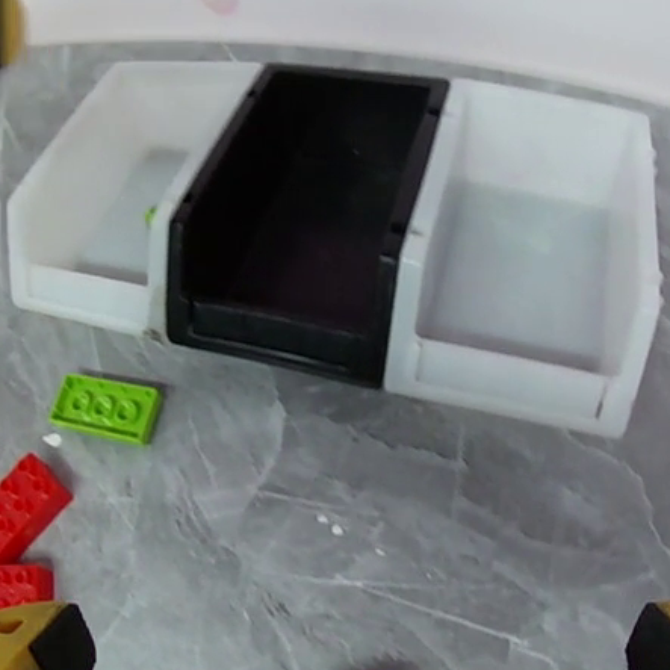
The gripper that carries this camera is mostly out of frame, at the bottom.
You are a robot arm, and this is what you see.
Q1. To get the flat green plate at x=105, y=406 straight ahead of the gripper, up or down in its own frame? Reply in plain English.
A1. In the gripper frame, the vertical direction toward the flat green plate at x=105, y=406 is down.

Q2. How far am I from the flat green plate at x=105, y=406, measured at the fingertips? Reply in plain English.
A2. From the end effector fingertips to the flat green plate it is 28.8 cm.

